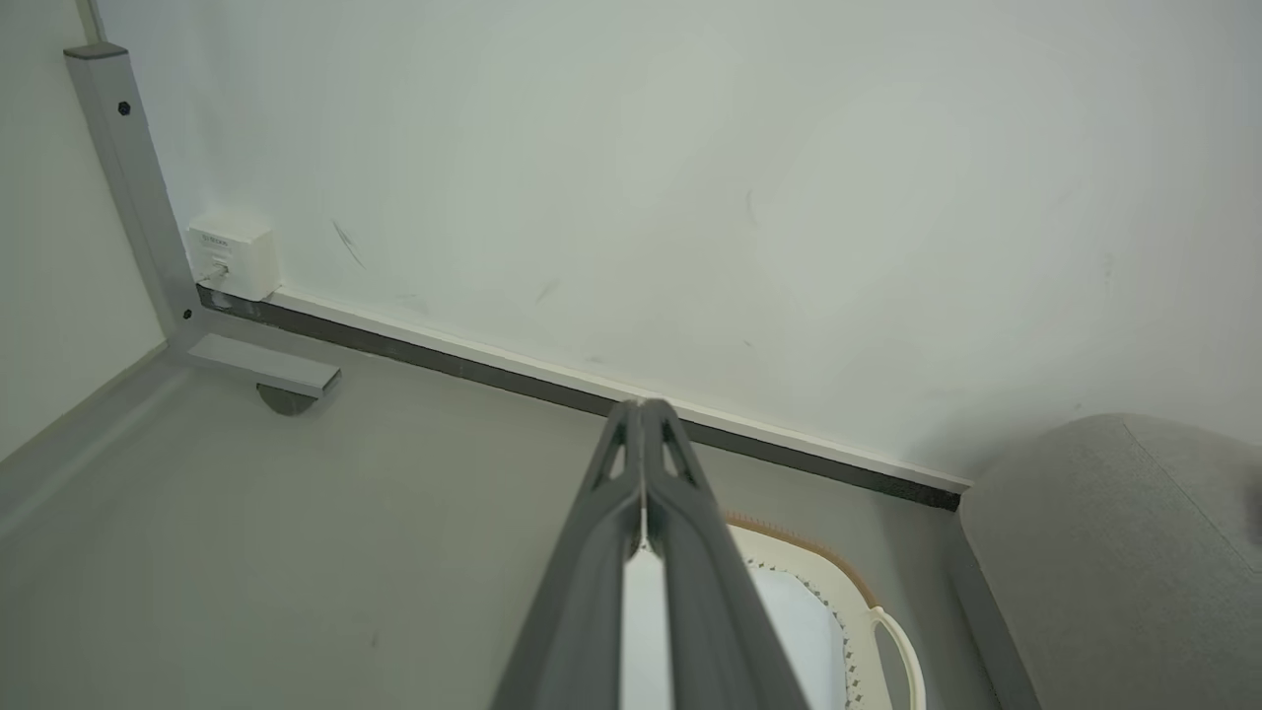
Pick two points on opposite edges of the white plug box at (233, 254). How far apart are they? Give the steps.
Physical size ≈ 10.2 cm
Opposite edges: (233, 215), (233, 295)
Size in the image = 295 - 215 = 80 px
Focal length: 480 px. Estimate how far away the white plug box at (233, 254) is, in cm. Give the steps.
Depth = focal length × physical size / size in the image = 480 × 10.2 / 80 = 61.2 cm
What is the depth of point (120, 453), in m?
0.507
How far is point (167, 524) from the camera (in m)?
0.471
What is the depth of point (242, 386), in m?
0.610
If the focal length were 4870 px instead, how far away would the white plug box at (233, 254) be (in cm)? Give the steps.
Depth = focal length × physical size / size in the image = 4870 × 10.2 / 80 = 620.9 cm
